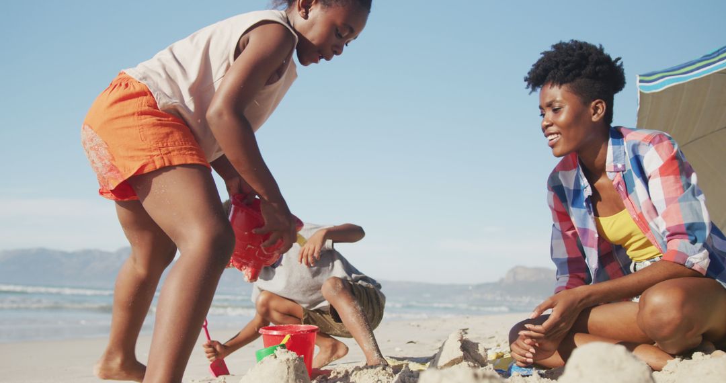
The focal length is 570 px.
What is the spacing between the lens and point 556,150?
2.67m

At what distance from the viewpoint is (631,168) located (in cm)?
251

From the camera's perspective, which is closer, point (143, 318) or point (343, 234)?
point (143, 318)

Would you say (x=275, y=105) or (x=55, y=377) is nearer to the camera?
(x=275, y=105)

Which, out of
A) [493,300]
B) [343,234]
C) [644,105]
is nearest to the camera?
[343,234]

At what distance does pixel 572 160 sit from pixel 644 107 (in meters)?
1.67

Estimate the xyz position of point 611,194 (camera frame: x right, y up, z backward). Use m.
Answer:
(1.20, -0.01, -2.73)

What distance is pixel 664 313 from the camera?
2.15 meters

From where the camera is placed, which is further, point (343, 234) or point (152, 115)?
point (343, 234)

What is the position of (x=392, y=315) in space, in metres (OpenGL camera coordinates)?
(0.78, -3.29, -14.99)

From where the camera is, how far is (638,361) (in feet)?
3.50

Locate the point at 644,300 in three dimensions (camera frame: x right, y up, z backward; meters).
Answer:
(1.11, -0.43, -2.23)

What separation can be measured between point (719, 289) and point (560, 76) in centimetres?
115

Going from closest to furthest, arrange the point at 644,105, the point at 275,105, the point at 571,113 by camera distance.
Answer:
the point at 275,105
the point at 571,113
the point at 644,105

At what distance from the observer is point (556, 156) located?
2713 mm

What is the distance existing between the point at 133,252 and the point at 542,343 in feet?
5.70

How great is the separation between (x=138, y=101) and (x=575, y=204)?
6.70ft

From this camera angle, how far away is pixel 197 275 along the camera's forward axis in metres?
1.62

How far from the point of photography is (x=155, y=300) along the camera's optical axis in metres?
18.3

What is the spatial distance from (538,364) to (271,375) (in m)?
1.46

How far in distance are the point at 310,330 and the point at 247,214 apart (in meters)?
0.61

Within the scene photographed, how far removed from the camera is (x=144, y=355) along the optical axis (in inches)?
199

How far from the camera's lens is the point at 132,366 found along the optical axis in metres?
2.33
